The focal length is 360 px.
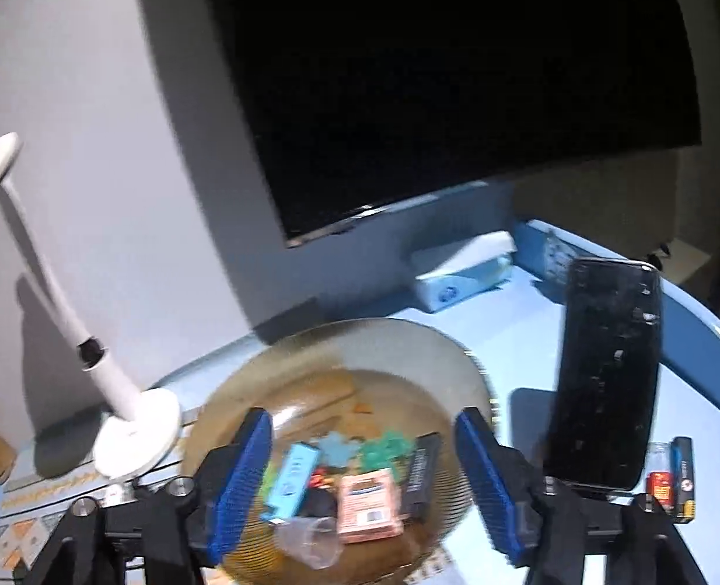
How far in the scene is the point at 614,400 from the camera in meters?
0.189

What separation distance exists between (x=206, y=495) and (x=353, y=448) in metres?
0.248

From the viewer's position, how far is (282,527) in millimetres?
222

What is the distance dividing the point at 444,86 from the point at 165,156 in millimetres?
329

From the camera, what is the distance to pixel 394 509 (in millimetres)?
231

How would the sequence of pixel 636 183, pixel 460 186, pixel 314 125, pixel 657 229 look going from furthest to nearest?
pixel 657 229 → pixel 636 183 → pixel 460 186 → pixel 314 125

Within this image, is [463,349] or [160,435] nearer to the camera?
[463,349]

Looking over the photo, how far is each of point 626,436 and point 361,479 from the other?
207 millimetres

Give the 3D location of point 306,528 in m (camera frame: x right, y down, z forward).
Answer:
(-0.039, 0.168, 0.217)

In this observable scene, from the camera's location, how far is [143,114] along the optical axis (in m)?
0.336

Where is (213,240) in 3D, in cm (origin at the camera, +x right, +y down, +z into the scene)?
(-18.8, -6.9, 43.3)

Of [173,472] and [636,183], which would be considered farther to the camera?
[636,183]

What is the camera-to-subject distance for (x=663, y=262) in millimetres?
729

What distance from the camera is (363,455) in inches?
11.46

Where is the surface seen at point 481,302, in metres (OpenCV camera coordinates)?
(0.165, 0.012, 0.471)

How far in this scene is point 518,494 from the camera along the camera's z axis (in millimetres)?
68

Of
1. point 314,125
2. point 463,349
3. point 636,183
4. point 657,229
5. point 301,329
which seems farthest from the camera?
point 657,229

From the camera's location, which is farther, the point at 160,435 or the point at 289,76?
the point at 160,435

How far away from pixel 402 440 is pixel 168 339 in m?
0.363

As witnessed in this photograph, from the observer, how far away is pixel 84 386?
443mm

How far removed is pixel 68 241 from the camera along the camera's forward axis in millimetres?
359

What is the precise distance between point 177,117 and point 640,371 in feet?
1.680

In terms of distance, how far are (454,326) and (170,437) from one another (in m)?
0.384
